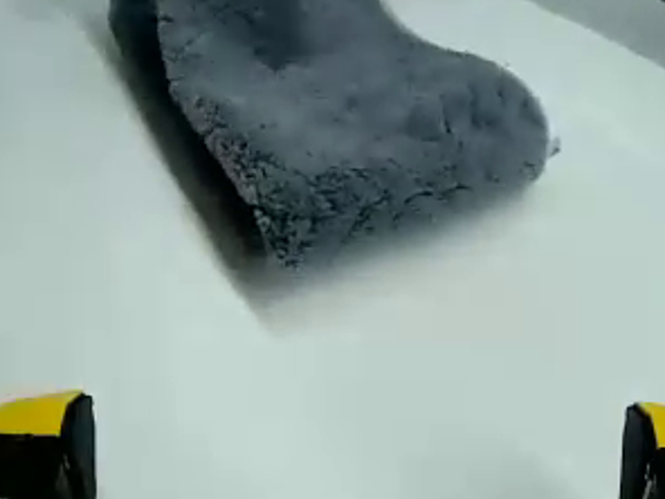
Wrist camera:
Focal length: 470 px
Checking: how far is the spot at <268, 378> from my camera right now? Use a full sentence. In camera coordinates, the spot at <268, 378> has a depth of 148 millimetres.
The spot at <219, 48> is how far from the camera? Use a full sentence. The camera depth at the spot at <219, 48> is 241 millimetres.
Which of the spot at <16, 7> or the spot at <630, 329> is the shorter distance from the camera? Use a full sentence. Looking at the spot at <16, 7> and the spot at <630, 329>, the camera sits closer to the spot at <630, 329>.
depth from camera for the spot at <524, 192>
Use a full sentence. The spot at <524, 192> is at a depth of 260 millimetres.
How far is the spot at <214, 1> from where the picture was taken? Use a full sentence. Relative to the camera, the spot at <214, 1> sits at a depth of 242 millimetres.
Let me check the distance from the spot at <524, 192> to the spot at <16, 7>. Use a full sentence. From the spot at <524, 192> to the spot at <16, 7> it is 508 millimetres.
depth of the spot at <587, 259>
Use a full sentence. The spot at <587, 259> lies at roughly 222 millimetres from the camera.
